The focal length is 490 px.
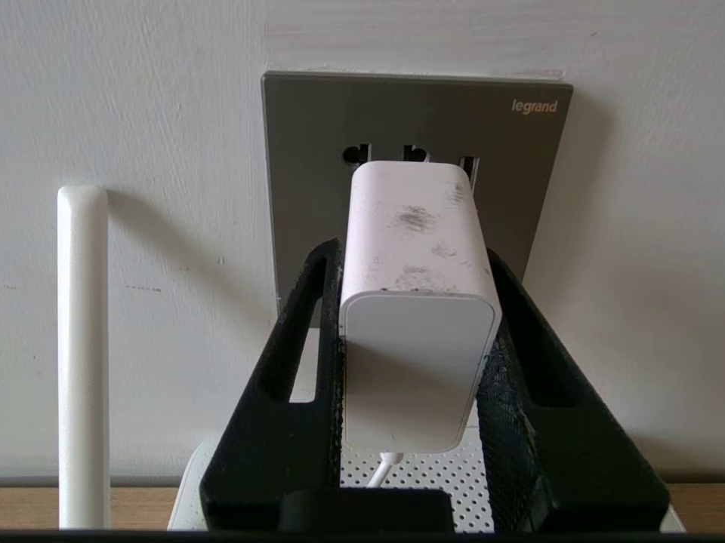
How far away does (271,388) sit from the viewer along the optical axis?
3.23 inches

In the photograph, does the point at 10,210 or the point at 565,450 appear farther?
the point at 10,210

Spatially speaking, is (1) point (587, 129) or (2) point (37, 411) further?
(2) point (37, 411)

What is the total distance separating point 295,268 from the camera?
0.550ft

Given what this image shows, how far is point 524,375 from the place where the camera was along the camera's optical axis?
0.309ft

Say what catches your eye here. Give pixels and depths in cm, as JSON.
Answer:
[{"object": "adapter", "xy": [416, 302], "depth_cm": 9.3}, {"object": "wall socket", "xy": [300, 151], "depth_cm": 14.5}]

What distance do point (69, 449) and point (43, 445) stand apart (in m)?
0.09

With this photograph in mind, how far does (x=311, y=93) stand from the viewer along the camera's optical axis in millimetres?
136

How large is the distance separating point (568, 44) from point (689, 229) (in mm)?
85

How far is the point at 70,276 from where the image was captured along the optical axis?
153 mm

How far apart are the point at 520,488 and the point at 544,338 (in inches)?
1.16

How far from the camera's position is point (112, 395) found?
0.685 ft

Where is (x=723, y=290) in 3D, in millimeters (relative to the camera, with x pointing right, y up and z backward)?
(143, -8, -192)

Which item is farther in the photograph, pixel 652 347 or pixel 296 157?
pixel 652 347

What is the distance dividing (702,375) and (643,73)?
0.471ft

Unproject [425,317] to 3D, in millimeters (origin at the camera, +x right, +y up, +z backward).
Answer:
(12, -9, -95)

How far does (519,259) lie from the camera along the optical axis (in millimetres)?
170

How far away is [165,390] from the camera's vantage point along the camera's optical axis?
0.682 feet
